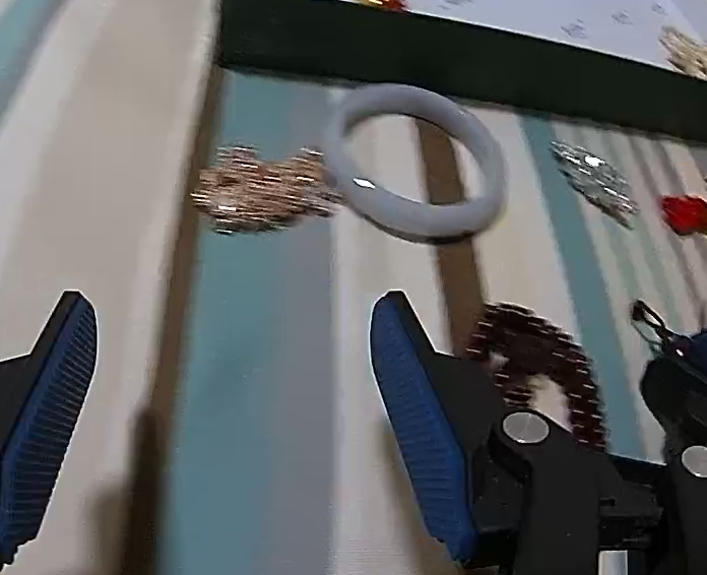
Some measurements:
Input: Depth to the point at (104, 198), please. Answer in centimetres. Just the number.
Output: 18.1
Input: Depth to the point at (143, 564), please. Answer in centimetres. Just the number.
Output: 13.0
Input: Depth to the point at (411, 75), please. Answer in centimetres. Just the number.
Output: 24.2
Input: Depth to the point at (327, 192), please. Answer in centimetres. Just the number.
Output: 20.4
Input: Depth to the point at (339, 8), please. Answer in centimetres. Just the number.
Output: 21.1
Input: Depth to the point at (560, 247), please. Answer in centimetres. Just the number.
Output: 22.0
